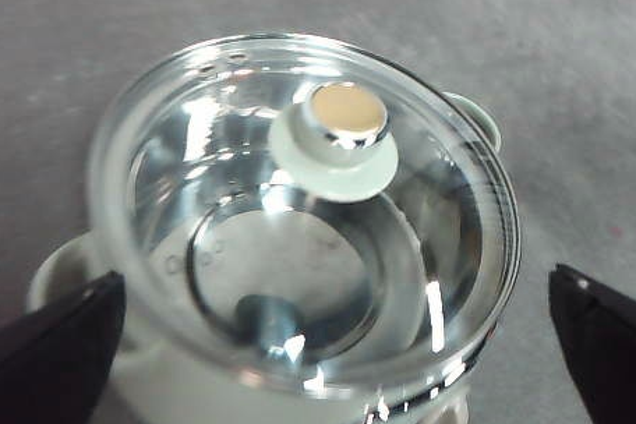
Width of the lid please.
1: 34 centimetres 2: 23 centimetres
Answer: 2: 23 centimetres
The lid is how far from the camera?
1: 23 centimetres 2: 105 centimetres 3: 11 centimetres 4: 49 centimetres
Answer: 4: 49 centimetres
